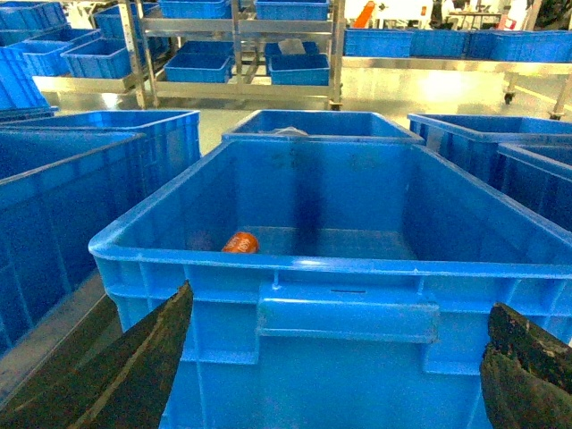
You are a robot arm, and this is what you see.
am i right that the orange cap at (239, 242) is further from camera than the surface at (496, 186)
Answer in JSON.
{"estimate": false}
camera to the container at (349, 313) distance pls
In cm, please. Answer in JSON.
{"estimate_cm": 20.1}
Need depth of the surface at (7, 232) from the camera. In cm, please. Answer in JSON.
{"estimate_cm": 33.9}
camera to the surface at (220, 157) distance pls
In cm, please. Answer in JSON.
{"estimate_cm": 50.5}
